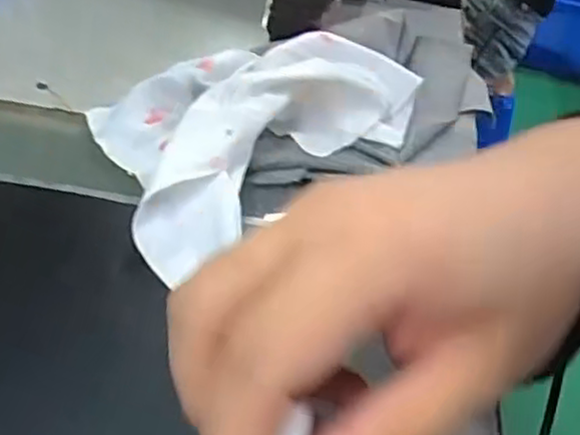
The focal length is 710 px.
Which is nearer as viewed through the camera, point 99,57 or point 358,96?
point 358,96

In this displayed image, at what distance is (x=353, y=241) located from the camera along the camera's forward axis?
0.170 meters

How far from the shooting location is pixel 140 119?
0.368 meters

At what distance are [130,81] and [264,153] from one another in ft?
0.350

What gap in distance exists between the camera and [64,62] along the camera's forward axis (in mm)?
415

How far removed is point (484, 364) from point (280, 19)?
0.977 ft

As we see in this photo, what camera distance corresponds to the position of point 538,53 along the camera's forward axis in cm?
246.2

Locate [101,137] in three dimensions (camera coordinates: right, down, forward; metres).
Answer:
(-0.096, -0.041, 0.360)

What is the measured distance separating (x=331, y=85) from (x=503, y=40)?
0.932 metres

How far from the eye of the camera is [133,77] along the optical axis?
41.0 cm

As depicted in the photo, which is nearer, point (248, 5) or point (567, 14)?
point (248, 5)

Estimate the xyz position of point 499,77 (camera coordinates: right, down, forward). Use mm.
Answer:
(368, -246, 1256)

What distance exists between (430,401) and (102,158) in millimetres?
222

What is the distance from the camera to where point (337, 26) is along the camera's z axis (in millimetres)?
421

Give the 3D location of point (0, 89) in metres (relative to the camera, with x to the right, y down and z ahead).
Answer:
(-0.162, -0.072, 0.395)

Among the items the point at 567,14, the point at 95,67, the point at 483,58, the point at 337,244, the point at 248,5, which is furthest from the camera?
the point at 567,14

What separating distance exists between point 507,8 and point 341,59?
876 mm

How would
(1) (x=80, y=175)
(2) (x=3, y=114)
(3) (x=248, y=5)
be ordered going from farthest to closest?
1. (3) (x=248, y=5)
2. (2) (x=3, y=114)
3. (1) (x=80, y=175)

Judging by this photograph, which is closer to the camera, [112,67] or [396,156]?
[396,156]

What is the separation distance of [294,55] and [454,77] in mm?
118

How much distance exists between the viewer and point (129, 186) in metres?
0.332

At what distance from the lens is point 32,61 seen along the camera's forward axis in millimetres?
417

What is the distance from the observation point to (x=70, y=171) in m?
0.338
